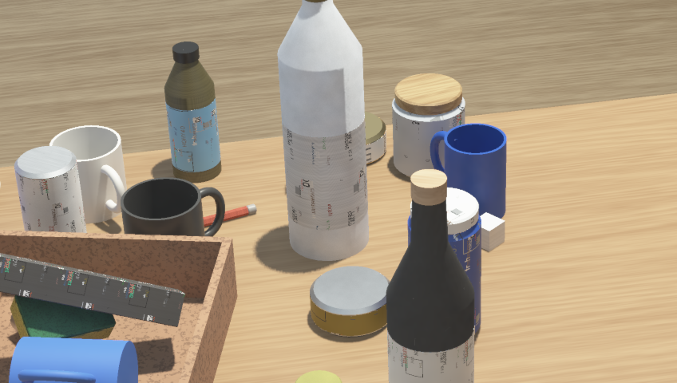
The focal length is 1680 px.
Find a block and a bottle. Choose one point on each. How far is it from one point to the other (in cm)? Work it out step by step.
Block: at (492, 231), depth: about 181.8 cm
Bottle: at (430, 297), depth: about 141.2 cm
Gap in the image plane: about 10.0 cm
Depth gap = 181.8 - 141.2 = 40.6 cm
Straight-line distance = sqrt(gap in the image plane^2 + depth gap^2) = sqrt(10.0^2 + 40.6^2) = 41.8 cm
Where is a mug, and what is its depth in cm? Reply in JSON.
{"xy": [475, 163], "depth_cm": 182.7}
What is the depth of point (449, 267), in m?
1.41
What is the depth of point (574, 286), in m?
1.77
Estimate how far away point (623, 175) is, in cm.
195.0
